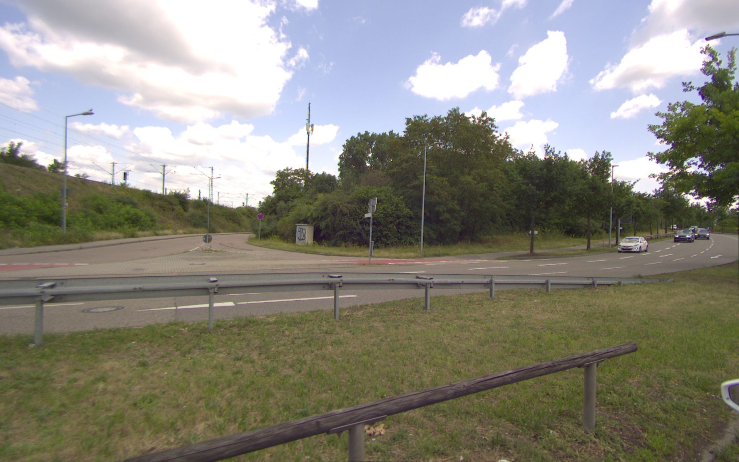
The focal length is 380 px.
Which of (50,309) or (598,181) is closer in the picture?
(50,309)

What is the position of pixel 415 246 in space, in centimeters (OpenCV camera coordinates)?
(355, 103, 3140)

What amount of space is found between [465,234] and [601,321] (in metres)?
37.0

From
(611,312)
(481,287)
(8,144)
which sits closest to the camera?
(611,312)

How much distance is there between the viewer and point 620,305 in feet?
24.6

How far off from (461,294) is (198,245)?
2622 centimetres

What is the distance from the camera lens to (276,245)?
32916mm

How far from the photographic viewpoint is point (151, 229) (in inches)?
1579

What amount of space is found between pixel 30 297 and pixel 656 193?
3445 inches

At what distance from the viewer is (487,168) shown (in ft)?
127

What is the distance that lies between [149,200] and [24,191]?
24533 mm

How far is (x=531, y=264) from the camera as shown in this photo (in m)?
19.2

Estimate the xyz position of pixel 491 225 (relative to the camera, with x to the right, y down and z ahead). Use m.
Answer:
(13.15, -0.94, 41.69)

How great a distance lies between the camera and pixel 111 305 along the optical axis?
7.92 m

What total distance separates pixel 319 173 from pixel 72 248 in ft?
89.2

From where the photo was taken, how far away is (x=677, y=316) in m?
6.61

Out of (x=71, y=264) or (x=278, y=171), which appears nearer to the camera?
(x=71, y=264)

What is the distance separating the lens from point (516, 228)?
56.2 m

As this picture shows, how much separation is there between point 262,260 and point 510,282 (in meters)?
13.7

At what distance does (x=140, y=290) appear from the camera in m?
5.59

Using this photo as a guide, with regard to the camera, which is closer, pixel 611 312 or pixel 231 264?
pixel 611 312

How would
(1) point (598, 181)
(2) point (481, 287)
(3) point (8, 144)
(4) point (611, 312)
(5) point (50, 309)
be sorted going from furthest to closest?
1. (3) point (8, 144)
2. (1) point (598, 181)
3. (2) point (481, 287)
4. (5) point (50, 309)
5. (4) point (611, 312)

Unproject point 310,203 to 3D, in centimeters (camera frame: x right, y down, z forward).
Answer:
(-590, -277, 3588)
